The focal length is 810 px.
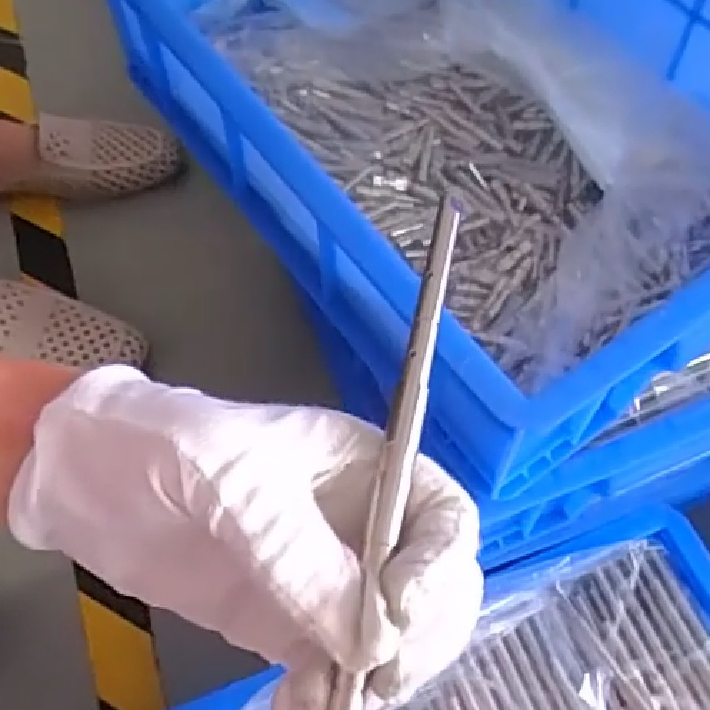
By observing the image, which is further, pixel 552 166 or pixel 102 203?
pixel 102 203

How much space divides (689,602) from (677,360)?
19.4cm

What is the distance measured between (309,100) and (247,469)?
0.377 meters

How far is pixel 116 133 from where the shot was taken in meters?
0.771

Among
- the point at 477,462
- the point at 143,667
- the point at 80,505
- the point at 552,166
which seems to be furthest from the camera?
the point at 143,667

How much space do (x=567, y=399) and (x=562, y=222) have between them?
16.9 centimetres

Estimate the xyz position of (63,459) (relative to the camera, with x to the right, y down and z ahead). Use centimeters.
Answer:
(-7.6, 2.7, 21.9)

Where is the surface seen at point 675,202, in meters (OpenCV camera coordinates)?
(0.184, -0.088, 0.451)

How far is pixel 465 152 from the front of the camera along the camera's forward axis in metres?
0.497

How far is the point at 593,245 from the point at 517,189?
0.061 metres

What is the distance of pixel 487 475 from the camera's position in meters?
0.399

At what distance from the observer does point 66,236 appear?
2.602 feet

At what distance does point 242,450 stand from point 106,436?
0.039 metres

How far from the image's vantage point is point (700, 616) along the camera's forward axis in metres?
0.480

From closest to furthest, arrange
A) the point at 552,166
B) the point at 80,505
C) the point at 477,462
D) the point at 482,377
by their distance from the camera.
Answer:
1. the point at 80,505
2. the point at 482,377
3. the point at 477,462
4. the point at 552,166

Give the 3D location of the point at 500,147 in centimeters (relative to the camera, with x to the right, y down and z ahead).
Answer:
(9.2, -13.0, 50.1)

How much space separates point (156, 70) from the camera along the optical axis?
500mm

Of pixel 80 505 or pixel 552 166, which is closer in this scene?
pixel 80 505

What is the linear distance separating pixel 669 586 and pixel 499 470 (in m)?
0.179

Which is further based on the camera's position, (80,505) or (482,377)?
(482,377)

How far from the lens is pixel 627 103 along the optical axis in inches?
19.54

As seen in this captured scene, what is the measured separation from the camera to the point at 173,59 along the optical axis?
0.450 metres

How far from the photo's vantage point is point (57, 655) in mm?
606
